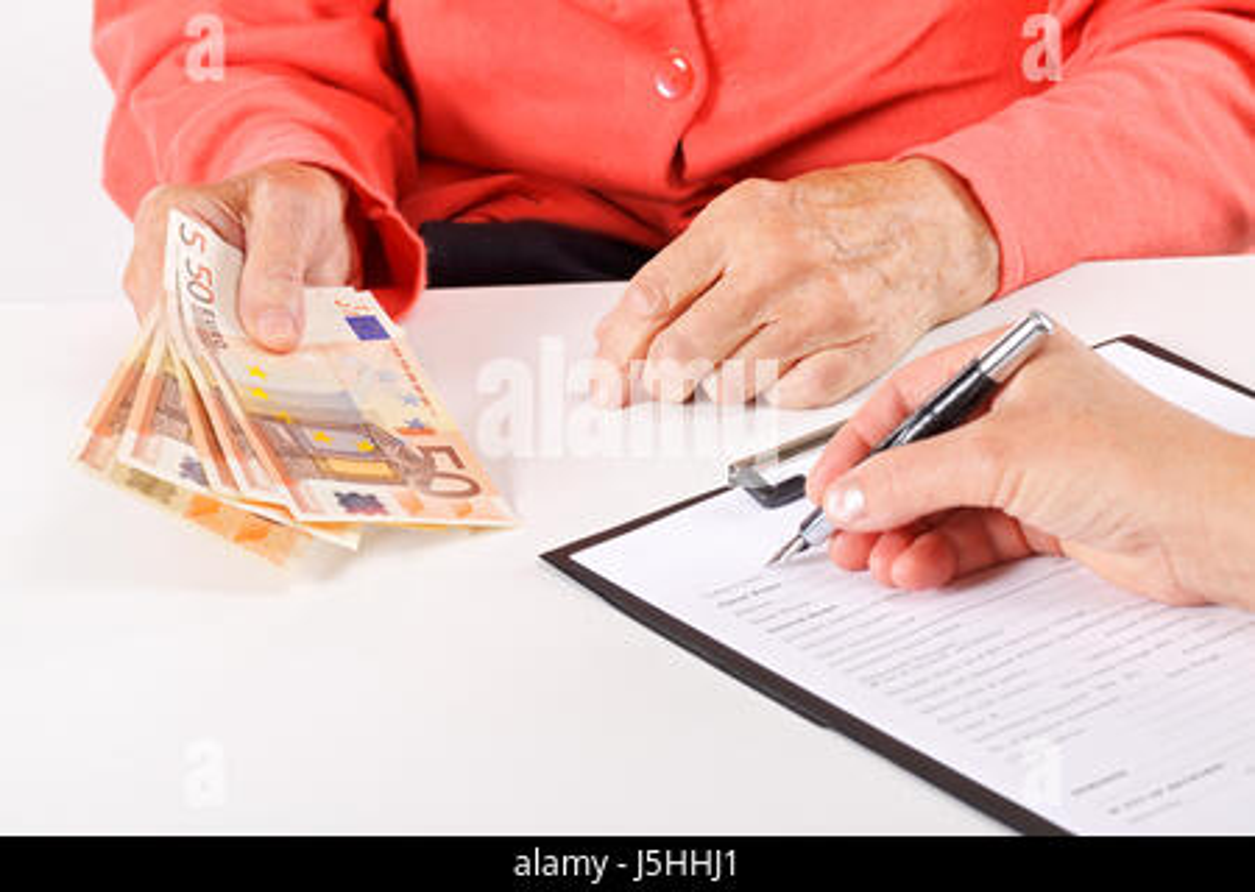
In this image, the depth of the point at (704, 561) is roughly 822 millimeters.
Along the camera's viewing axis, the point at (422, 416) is 914 millimeters out.
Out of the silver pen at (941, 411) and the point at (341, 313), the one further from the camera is the point at (341, 313).
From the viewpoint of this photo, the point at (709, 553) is 827 millimeters away.
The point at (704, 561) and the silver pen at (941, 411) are 99 millimeters apart.
